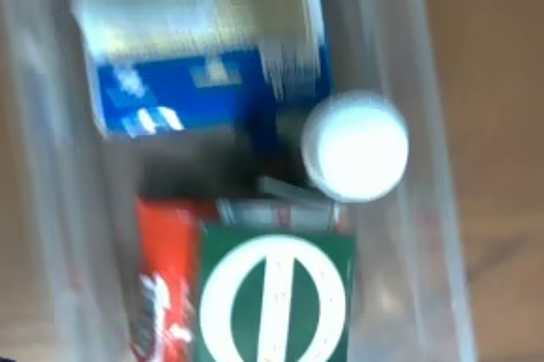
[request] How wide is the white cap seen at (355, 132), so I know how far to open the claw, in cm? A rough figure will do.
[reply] 3 centimetres
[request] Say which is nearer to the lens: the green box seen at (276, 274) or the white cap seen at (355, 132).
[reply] The white cap sits closer.
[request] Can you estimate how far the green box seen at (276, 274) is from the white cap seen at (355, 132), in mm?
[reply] About 72 millimetres, straight-line.
